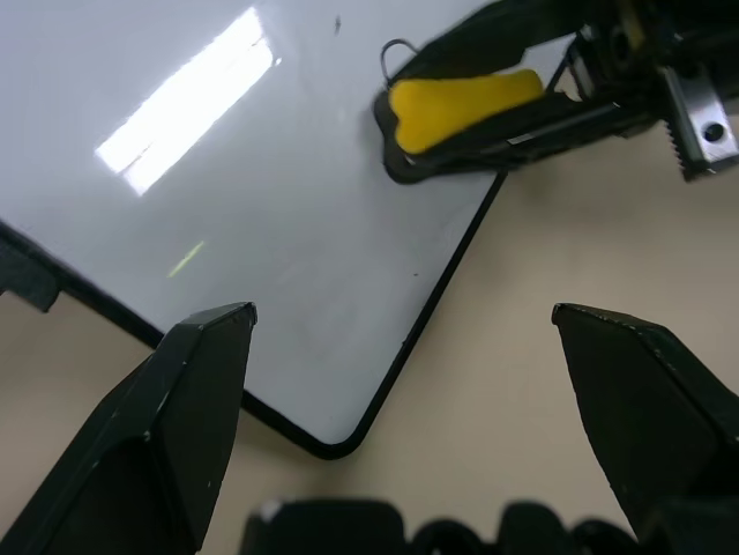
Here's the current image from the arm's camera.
Estimate depth: the yellow eraser at [462, 101]. [millimeters] Just the number.
Answer:
154
how far between the yellow eraser at [462, 101] and point [441, 189]
[millimeters] Just the number.
Answer:
33
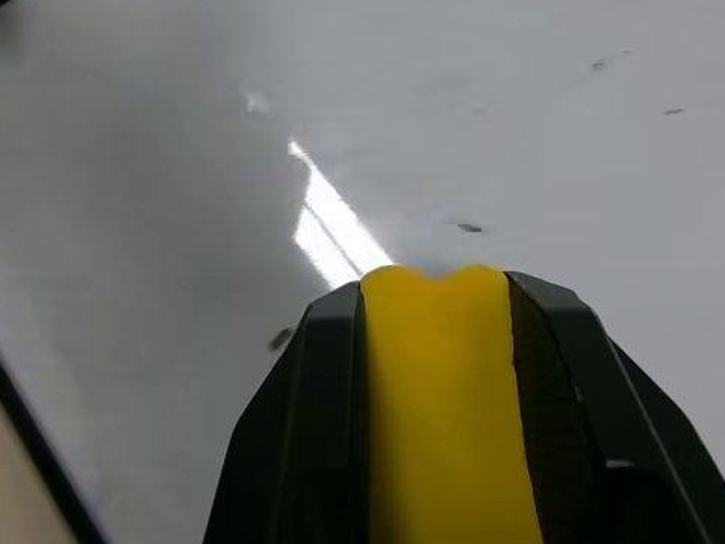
Estimate depth: point [503, 226]. [millimeters] Just the number.
Answer:
124
how far between the yellow eraser at [441, 414] and the drawings at [469, 228]
[millimeters] Just the number.
Answer:
50
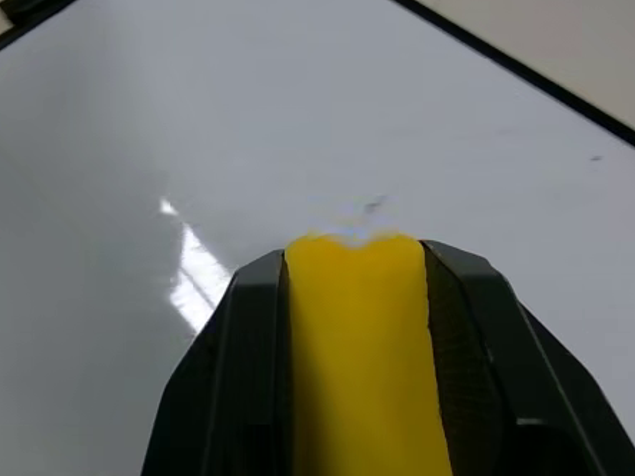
Estimate depth: the eraser at [363, 376]. [millimeters] Just the number.
Answer:
89
how far between point [185, 403] and the eraser at [363, 376]
[millimeters] Just the number.
Answer:
33
